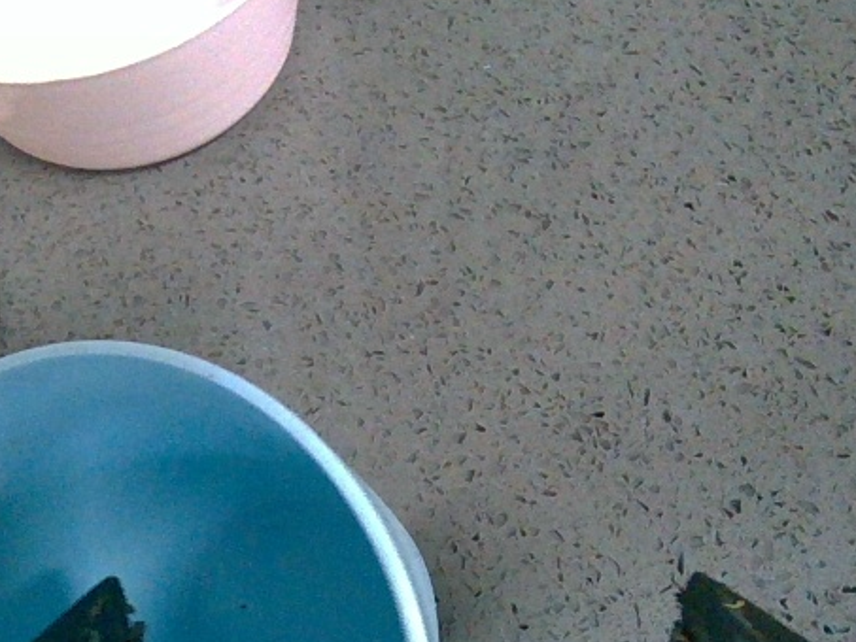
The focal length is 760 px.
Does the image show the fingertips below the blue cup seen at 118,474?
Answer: yes
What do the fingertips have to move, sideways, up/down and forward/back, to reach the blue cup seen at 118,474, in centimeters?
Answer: left by 4.3 cm; up by 0.0 cm; forward by 2.7 cm
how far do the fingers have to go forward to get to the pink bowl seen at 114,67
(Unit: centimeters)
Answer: ~10.5 cm
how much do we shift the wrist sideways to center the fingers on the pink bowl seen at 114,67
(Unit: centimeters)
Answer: left by 5.4 cm
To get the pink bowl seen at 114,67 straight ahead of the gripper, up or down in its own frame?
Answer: up
